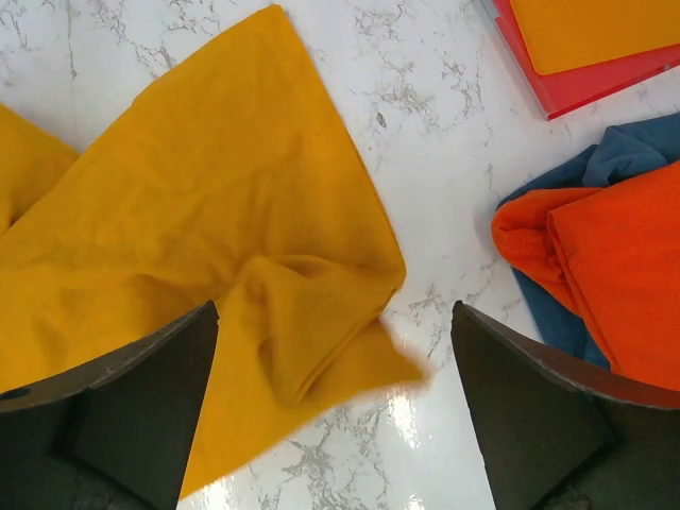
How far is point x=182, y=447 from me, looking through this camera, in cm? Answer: approx. 11.6 centimeters
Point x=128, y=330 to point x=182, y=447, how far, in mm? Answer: approx. 169 millimeters
